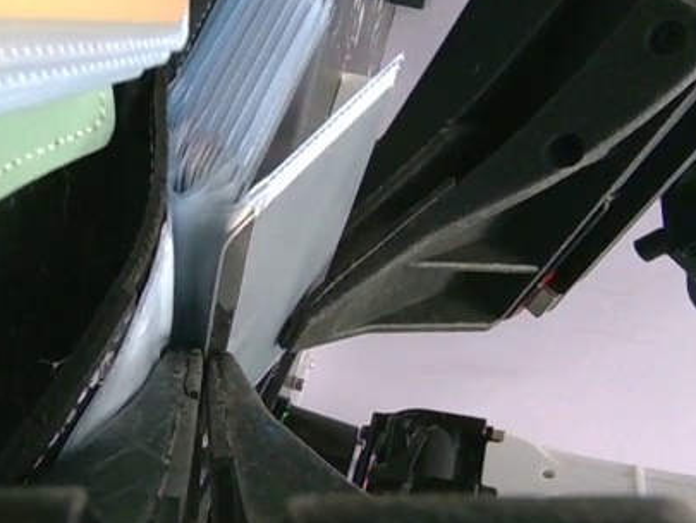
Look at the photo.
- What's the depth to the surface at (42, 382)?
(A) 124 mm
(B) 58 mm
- A
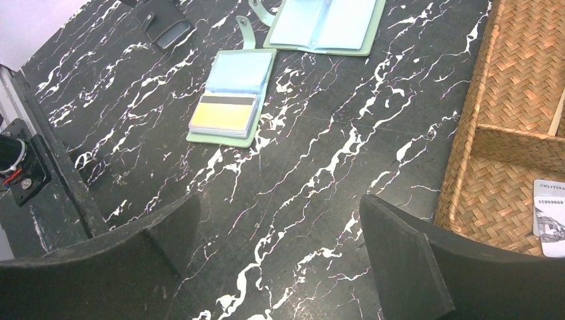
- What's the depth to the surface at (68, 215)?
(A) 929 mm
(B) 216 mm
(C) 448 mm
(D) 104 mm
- C
